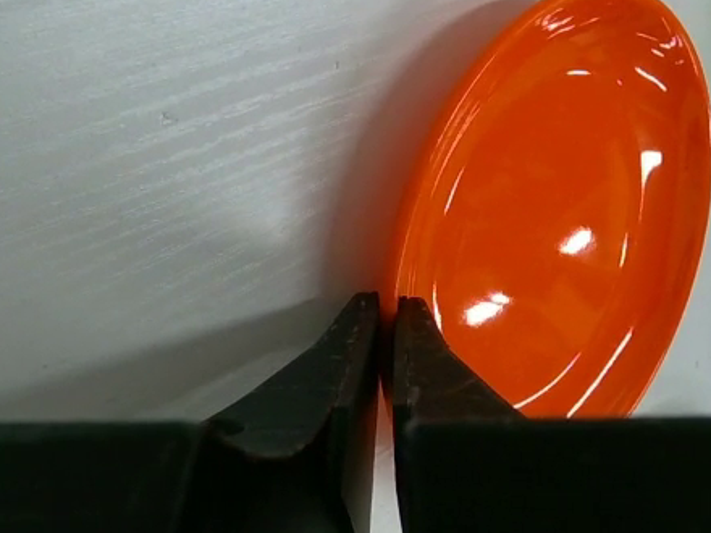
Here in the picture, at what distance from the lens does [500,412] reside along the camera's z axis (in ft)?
0.262

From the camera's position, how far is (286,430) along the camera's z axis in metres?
0.074

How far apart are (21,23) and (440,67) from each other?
0.086 m

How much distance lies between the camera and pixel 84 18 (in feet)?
0.329

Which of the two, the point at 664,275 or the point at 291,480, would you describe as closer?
the point at 291,480

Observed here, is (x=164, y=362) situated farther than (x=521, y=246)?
No

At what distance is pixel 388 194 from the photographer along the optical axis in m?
0.147

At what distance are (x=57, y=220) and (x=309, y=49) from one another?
0.056 metres

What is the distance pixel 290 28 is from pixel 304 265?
4.9 centimetres

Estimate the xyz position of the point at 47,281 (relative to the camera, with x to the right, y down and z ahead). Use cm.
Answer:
(-5.0, 0.2, 10.8)

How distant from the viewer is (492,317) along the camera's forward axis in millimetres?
177

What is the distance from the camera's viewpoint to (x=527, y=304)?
18.6 centimetres

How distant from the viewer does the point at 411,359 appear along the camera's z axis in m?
0.101

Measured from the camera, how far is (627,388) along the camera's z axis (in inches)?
8.59

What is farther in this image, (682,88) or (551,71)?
(682,88)

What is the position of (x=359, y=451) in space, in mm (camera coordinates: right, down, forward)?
(1, 28, 96)
